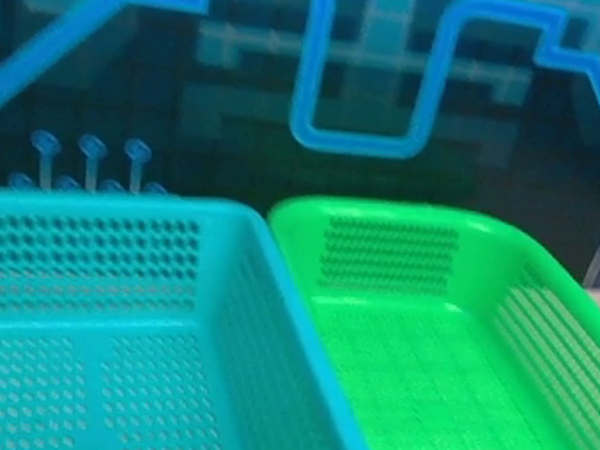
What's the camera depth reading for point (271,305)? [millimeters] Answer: 485mm
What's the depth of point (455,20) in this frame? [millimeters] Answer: 604mm
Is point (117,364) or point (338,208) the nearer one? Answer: Point (117,364)
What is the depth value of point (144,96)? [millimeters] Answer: 575mm
